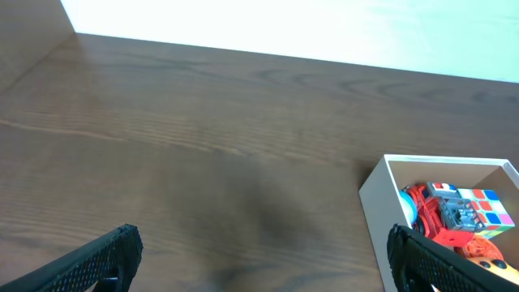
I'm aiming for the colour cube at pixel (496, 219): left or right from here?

right

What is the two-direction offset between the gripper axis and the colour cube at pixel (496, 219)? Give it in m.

right by 0.311; down by 0.167

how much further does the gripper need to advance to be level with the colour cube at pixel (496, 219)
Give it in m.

0.197

